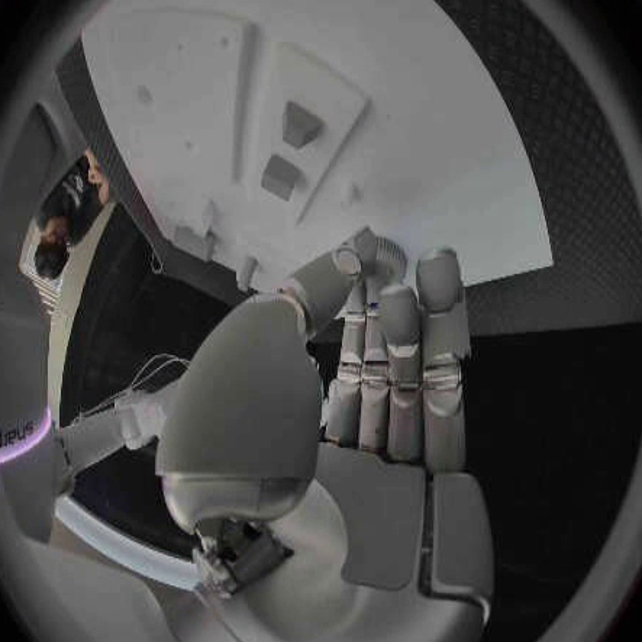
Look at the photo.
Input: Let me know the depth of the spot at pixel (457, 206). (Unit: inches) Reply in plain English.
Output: The spot at pixel (457, 206) is at a depth of 4.2 in.
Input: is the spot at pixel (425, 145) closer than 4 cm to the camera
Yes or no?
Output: no
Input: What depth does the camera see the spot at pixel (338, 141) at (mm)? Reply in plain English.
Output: Looking through the camera, the spot at pixel (338, 141) is about 96 mm away.
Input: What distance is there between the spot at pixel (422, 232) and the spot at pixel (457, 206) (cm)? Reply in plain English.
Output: The direct distance between the spot at pixel (422, 232) and the spot at pixel (457, 206) works out to 3.7 cm.
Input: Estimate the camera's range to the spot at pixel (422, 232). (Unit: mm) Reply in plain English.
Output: The spot at pixel (422, 232) sits 141 mm from the camera.
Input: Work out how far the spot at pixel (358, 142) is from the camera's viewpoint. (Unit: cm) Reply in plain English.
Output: From the viewpoint of this photo, the spot at pixel (358, 142) is 9.9 cm away.
